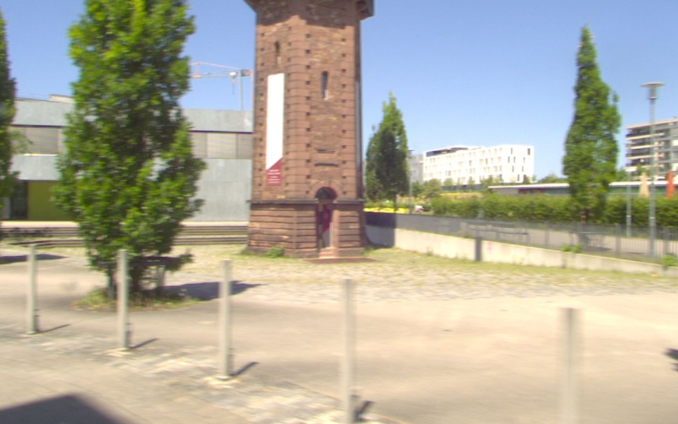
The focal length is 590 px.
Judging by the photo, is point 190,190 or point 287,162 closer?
point 190,190

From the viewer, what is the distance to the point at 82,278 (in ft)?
38.8

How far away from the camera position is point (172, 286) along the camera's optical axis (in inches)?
428

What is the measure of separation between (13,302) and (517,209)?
41.2m

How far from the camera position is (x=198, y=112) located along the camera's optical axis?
45839 mm

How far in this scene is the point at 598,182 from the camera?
18.5 m

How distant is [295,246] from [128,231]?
19199 mm

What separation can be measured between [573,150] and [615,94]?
7.16ft

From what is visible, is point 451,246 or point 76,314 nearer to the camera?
point 76,314

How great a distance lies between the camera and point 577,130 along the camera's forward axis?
61.9ft

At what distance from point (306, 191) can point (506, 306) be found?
19.4 metres

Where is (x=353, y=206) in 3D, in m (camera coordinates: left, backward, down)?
(-0.71, -28.49, -0.26)

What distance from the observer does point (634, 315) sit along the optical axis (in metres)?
8.33

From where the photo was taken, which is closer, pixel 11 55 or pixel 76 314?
pixel 76 314

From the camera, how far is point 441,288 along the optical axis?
11.1m

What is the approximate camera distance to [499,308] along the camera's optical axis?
346 inches

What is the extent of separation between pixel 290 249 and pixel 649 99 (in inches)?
645

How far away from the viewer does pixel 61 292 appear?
9.97 metres

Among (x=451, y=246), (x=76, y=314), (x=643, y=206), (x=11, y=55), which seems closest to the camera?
(x=76, y=314)

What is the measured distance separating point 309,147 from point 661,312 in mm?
20665

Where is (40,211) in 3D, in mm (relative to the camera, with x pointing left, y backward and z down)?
(23846, -48910, -47)

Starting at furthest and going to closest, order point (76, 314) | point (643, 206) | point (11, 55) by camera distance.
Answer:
1. point (643, 206)
2. point (11, 55)
3. point (76, 314)

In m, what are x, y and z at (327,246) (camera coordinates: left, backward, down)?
(0.50, -28.92, 1.59)
